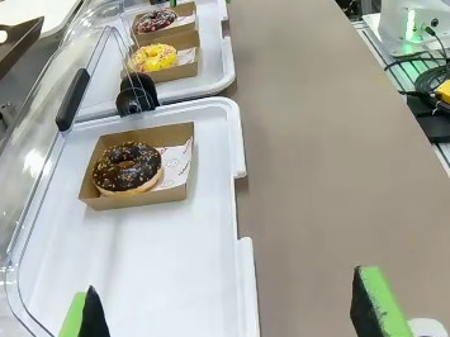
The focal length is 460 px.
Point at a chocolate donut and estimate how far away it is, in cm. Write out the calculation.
Pixel: (128, 167)
Edges: (92, 169), (161, 166)
Apparent size = sqrt((161 - 92)^2 + (169 - 166)^2) = 69 px
Real size: about 9.3 cm
Depth = focal length * real size / apparent size = 460 * 9.3 / 69 = 62.0 cm
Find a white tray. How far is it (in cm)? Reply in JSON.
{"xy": [167, 267], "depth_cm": 48.3}
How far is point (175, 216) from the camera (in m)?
0.54
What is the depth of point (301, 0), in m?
0.96
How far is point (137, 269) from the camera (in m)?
0.49
